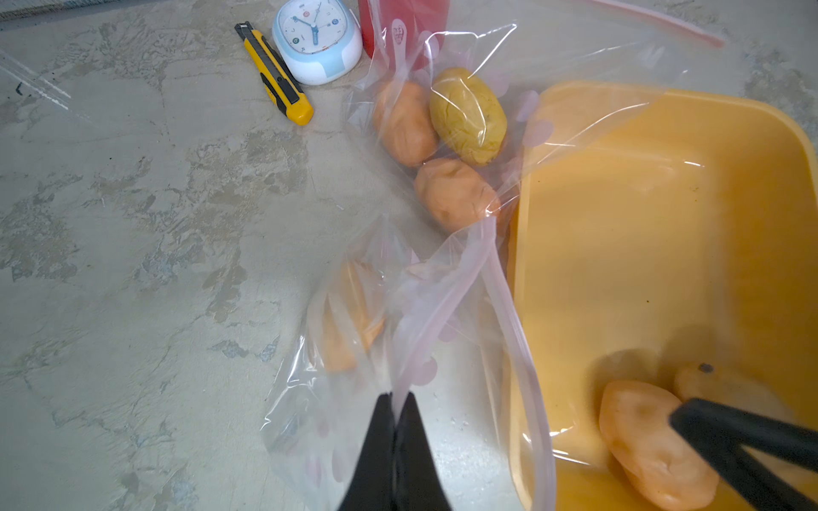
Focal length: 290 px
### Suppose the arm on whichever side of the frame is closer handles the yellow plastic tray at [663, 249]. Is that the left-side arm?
No

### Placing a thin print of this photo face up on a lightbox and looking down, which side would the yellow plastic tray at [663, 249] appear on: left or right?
Right

